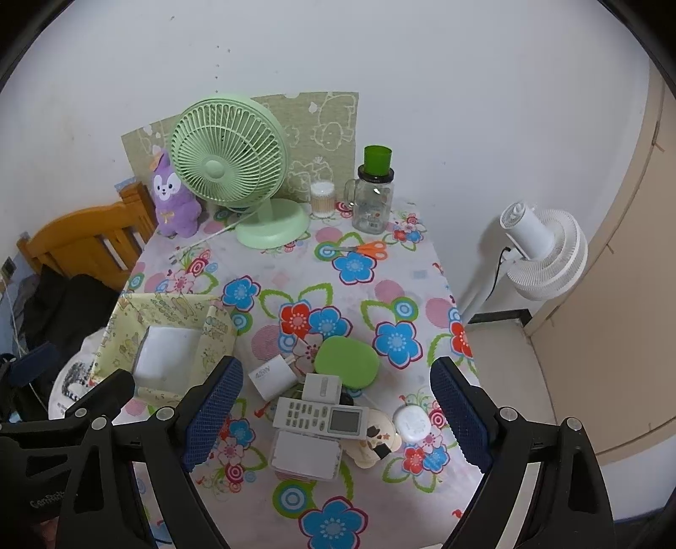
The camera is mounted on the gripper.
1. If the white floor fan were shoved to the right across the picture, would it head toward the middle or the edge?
the edge
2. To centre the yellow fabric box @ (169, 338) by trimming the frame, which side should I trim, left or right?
right
